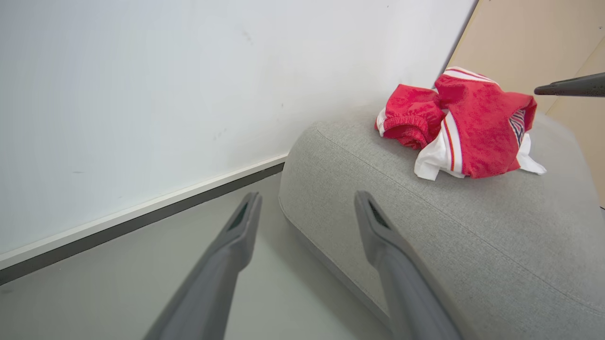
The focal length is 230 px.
How far back from the lens is the spot at (259, 94) in mm? Tell me briefly. Answer: I'd estimate 594 millimetres.
Distance, the spot at (187, 23) to the spot at (421, 296) in mm? Tell me briefly. Answer: My estimate is 518 millimetres.
What's the depth of the spot at (389, 199) in this frame in mm? Tell me briefly. Answer: About 354 millimetres.
In this image, is the spot at (421, 296) over 30 millimetres away from the camera? Return a boolean. Answer: true
Please tell me the depth of the spot at (483, 219) as seen from the camera. Give it in mm. Tell me briefly. Answer: I'd estimate 305 millimetres.
What distance separates the spot at (389, 199) from the spot at (483, 219) in mm? Tell me briefly. Answer: They're about 124 millimetres apart.
The spot at (173, 89) — depth in mm? Tell me briefly. Answer: 445 millimetres.
